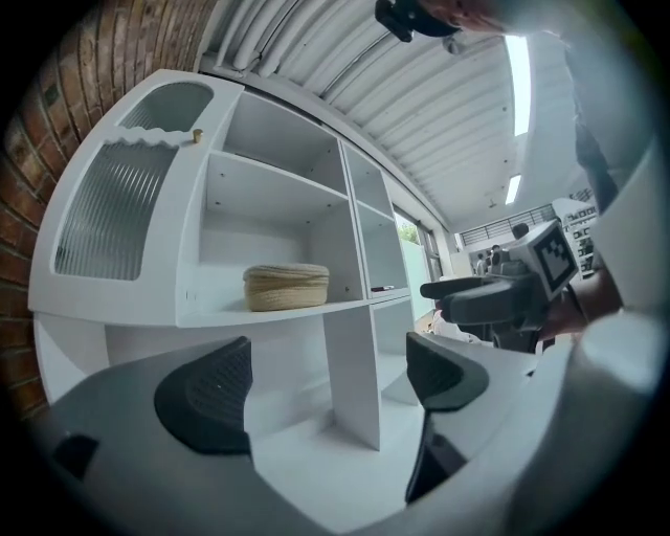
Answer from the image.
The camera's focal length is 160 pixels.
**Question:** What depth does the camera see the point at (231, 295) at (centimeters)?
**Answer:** 41.8 cm

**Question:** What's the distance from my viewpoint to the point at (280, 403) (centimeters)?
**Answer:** 46.9 cm

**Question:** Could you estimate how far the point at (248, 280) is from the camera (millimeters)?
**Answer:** 293 mm

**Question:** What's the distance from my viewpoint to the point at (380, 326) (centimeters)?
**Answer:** 67.2 cm

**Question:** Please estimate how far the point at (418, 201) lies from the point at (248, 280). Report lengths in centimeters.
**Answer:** 289.9 cm

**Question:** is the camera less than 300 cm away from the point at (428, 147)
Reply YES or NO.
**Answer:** YES

